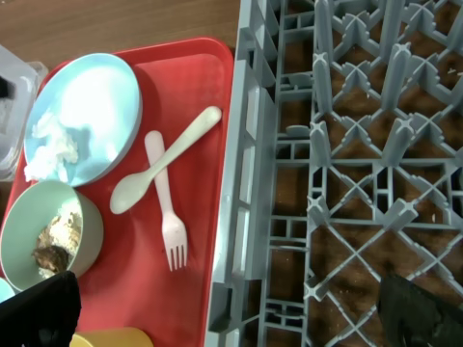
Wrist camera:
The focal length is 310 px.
Suppose the lens faces south horizontally: is the pale green bowl at pixel (x=37, y=205) more to the east or west of the image centre? Answer in JSON.
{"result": "east"}

To put the pale green bowl at pixel (x=37, y=205) at the image centre by turning the camera, should the camera turn left or right? Answer in JSON.
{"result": "left"}

